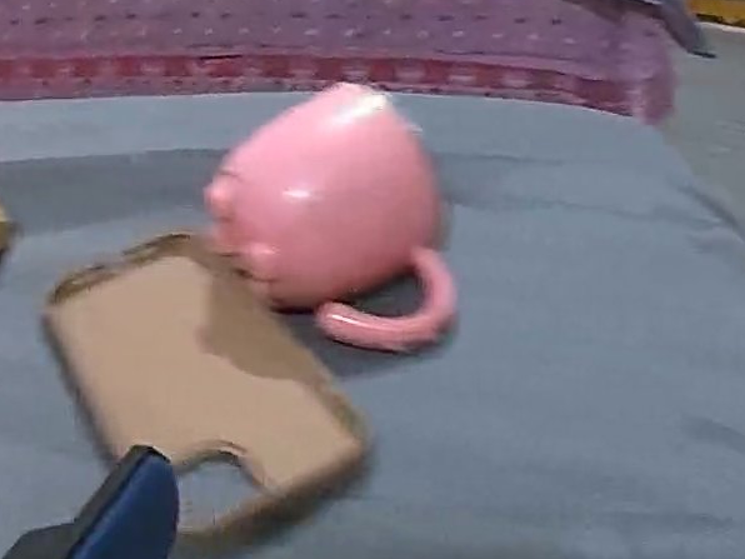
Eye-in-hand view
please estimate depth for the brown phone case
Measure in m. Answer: approximately 0.261 m
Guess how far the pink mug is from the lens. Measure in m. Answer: approximately 0.269 m
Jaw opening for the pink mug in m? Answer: approximately 0.102 m
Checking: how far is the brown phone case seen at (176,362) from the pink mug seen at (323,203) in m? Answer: approximately 0.079 m
